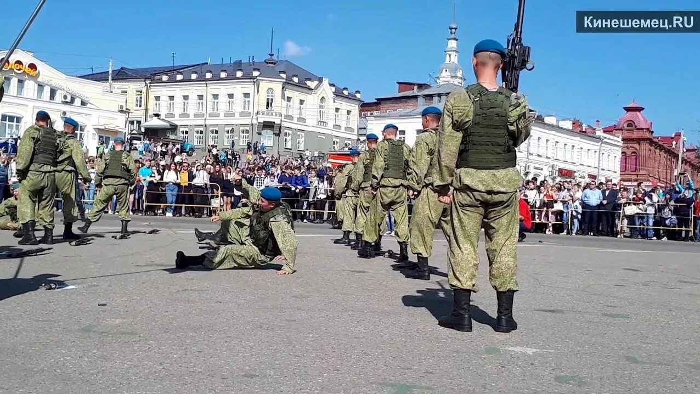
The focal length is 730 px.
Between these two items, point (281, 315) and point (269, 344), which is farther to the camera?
point (281, 315)

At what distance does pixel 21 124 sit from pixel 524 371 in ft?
215

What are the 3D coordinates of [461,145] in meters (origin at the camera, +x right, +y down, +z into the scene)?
(0.90, -0.42, 5.86)

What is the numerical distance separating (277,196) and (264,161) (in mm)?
42290

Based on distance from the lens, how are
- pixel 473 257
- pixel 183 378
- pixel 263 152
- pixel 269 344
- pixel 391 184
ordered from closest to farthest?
pixel 183 378 < pixel 269 344 < pixel 473 257 < pixel 391 184 < pixel 263 152

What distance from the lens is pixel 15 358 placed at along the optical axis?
445 centimetres

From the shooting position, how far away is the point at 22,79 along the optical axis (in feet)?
209

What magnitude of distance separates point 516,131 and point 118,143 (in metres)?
9.35

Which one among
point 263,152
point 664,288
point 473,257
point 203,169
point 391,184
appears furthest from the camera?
point 263,152

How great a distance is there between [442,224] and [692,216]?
1793 centimetres

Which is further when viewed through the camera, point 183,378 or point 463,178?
point 463,178

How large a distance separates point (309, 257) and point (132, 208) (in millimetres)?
15145

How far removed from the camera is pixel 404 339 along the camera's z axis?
5.26 meters

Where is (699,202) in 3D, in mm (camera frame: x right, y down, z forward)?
(11428, 170, 23773)

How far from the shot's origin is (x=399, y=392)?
3955 millimetres

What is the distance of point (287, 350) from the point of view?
15.7 feet

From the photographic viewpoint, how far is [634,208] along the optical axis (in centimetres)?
2479

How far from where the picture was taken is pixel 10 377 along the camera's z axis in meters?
4.04

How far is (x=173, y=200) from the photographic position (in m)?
24.8

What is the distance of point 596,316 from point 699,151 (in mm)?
65360

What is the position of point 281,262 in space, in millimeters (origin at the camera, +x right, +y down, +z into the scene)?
(-834, 794, 8883)

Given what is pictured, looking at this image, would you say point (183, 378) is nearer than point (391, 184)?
Yes

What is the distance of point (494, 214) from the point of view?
230 inches
